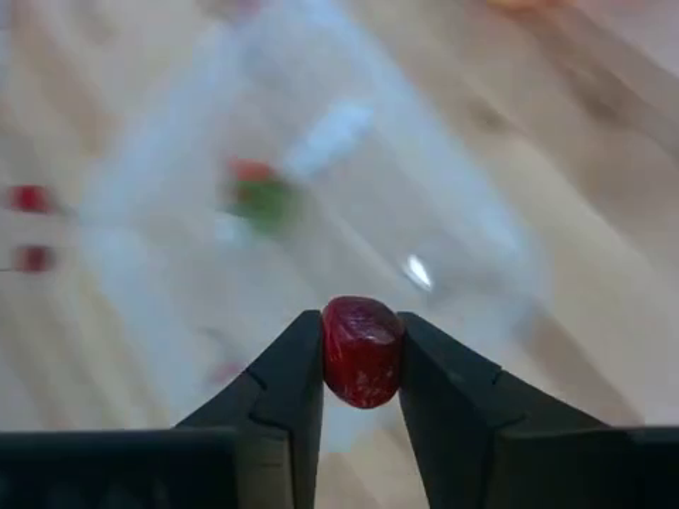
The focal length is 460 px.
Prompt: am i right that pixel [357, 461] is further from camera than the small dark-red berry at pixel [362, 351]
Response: yes

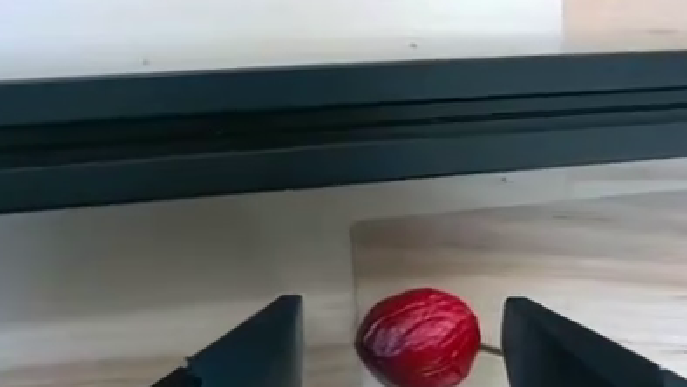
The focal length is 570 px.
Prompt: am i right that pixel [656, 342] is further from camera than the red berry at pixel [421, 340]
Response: yes

